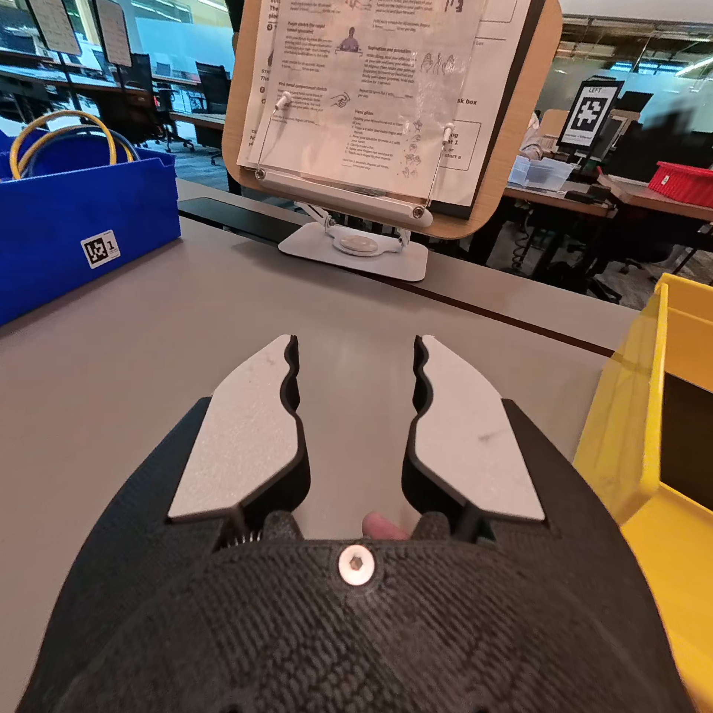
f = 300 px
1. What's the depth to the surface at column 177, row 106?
I'd say 475.4cm.
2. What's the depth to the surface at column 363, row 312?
I'd say 34.8cm.
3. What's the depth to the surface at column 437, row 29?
I'd say 30.1cm.
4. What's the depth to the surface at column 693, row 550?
I'd say 18.1cm.
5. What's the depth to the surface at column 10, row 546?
I'd say 14.3cm.
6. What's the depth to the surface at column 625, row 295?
I'd say 242.6cm.
